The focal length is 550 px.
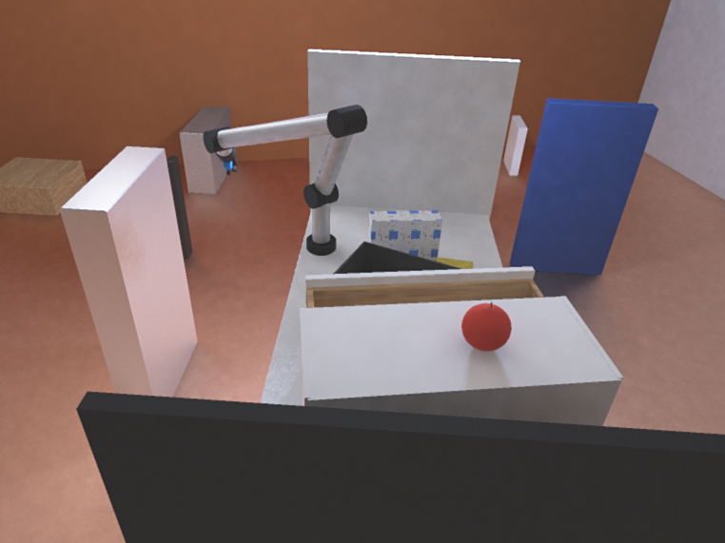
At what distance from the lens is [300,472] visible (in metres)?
0.488

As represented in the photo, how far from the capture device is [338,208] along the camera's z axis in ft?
6.428

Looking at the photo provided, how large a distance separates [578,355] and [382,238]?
97.4 cm

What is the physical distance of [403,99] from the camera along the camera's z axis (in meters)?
1.755

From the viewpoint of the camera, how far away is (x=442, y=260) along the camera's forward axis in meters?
1.656

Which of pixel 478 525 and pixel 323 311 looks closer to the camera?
pixel 478 525

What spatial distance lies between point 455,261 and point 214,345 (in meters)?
1.530

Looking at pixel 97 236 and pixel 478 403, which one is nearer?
pixel 478 403

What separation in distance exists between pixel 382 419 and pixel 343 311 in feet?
0.941

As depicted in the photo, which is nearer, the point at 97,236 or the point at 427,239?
the point at 427,239

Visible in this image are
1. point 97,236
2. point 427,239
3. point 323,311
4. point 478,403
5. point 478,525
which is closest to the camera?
point 478,525

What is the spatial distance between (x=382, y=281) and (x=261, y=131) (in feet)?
3.058

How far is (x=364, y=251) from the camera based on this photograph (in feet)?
4.794

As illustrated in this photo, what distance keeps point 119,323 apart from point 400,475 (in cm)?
177.4

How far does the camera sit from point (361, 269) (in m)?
1.474

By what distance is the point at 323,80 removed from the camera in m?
1.734

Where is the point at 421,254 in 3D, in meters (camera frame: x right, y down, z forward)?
(0.175, -0.051, 1.659)

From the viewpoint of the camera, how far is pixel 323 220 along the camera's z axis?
5.411ft

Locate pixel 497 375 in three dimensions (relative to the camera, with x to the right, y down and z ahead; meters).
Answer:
(0.157, 0.121, 0.647)

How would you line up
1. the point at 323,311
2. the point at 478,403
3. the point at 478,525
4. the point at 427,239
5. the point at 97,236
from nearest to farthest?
1. the point at 478,525
2. the point at 478,403
3. the point at 323,311
4. the point at 427,239
5. the point at 97,236

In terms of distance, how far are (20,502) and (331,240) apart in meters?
1.509

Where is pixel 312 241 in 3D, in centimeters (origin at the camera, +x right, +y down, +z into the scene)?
(-15.3, -9.4, 170.3)

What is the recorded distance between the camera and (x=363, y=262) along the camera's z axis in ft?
4.856
